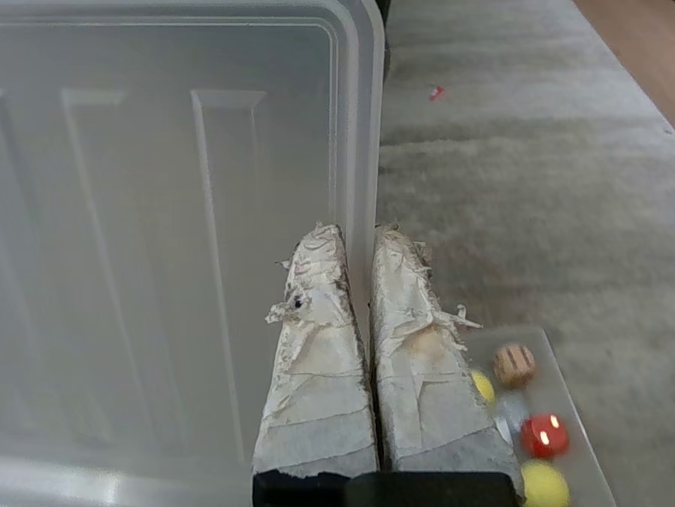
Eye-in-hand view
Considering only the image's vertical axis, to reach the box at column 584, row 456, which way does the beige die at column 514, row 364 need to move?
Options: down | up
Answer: down
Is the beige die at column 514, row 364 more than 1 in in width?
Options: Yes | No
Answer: Yes
